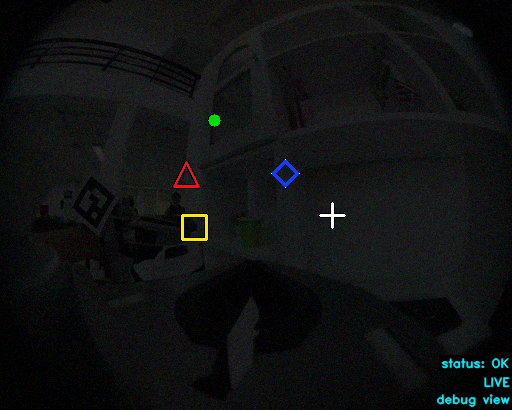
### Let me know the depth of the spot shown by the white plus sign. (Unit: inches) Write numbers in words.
fifteen inches

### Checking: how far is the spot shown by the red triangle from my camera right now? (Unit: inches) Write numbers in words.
fifty inches

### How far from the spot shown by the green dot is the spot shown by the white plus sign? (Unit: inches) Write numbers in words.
twenty-one inches

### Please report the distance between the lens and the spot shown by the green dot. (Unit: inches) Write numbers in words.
fourteen inches

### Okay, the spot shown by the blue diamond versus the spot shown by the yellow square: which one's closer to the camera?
the spot shown by the blue diamond

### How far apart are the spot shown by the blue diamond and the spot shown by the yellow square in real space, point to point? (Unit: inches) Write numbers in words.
thirty-two inches

